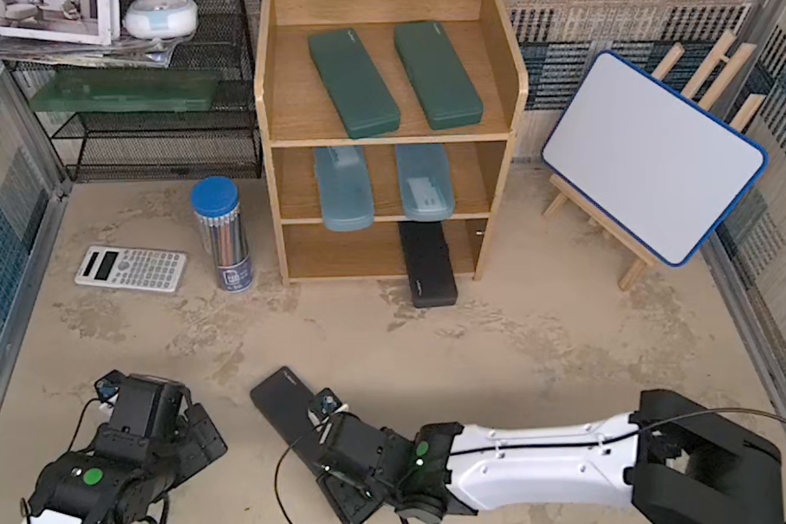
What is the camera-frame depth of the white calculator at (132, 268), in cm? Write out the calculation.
Actual size ≈ 18.1 cm
Edge pixels: (78, 265), (187, 272)
Size in the image = sqrt((187 - 78)^2 + (272 - 265)^2) = 109 px
Focal length ≈ 660 px
Distance = focal length * actual size / size in the image = 660 * 18.1 / 109 = 109.6 cm
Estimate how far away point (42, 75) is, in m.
1.08
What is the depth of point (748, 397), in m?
0.95
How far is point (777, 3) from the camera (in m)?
0.98
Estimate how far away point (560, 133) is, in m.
1.10
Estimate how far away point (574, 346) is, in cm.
100.0
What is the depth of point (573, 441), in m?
0.53
